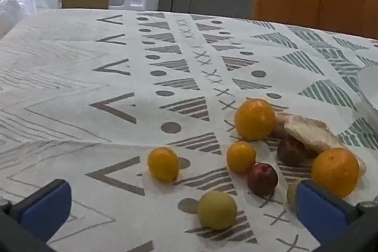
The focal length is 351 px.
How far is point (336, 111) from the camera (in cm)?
38.5
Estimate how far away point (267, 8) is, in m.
0.783
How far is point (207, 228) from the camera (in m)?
0.229
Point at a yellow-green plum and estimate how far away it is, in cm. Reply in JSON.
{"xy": [217, 210], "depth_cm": 22.4}
